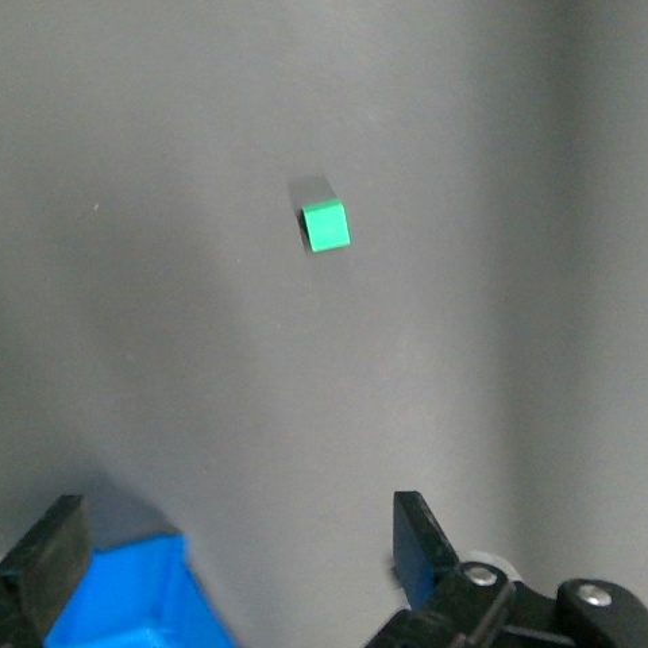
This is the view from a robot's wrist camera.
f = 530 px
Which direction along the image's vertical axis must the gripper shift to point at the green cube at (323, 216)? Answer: up
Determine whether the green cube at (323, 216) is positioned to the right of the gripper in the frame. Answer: Yep.
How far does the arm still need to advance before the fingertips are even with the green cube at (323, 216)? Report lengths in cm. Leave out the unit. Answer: 31.8
